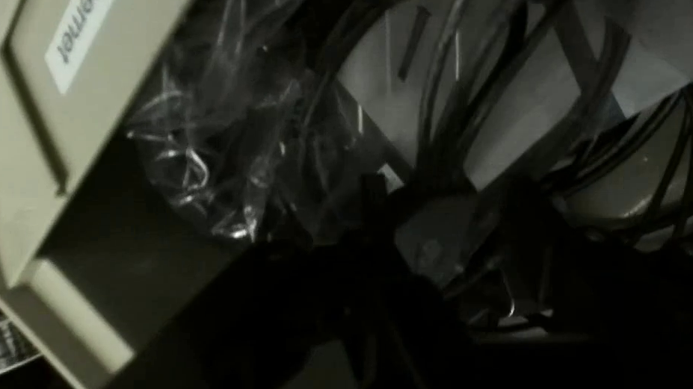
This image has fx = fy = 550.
### Of the point at column 549, row 283 and the point at column 65, row 129, which is a longer way from the camera?
A: the point at column 65, row 129 B: the point at column 549, row 283
A

### In this picture, how far from the camera is the point at column 27, row 8?
A: 40.9 inches B: 11.7 inches C: 21.9 inches D: 6.3 inches
D

### Would the point at column 48, row 106 be more than 15 inches from the camera in this shot?
A: No B: Yes
A

### The point at column 6, row 125 — depth?
A: 3.6 inches B: 6.9 inches
B

### Not the pixel distance, the real one: how far is the point at column 10, row 34 from the point at column 6, row 125?
A: 0.6 inches B: 1.1 inches
B

### How far off is the point at column 10, row 34 from whoever took this picture?
A: 3.3 inches B: 6.5 inches C: 4.7 inches D: 2.4 inches
B

### please estimate depth for the point at column 62, row 49
A: 9.8 inches B: 6.0 inches C: 15.8 inches
B

